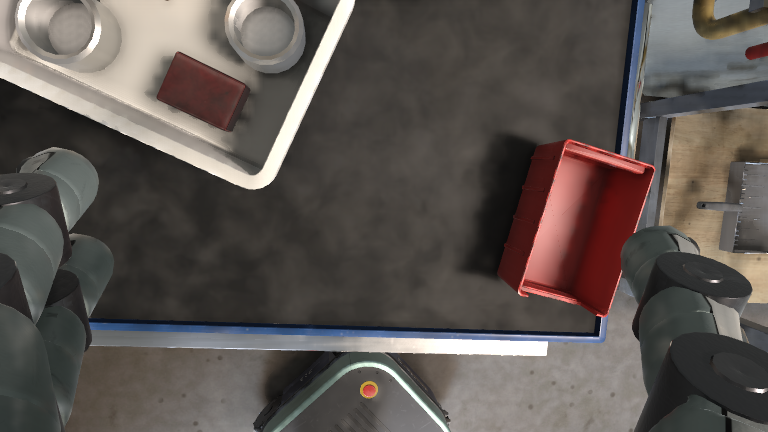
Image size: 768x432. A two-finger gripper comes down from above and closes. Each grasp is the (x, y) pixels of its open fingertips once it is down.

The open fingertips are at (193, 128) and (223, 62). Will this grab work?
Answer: Yes

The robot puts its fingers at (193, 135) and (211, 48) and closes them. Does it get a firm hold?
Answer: Yes

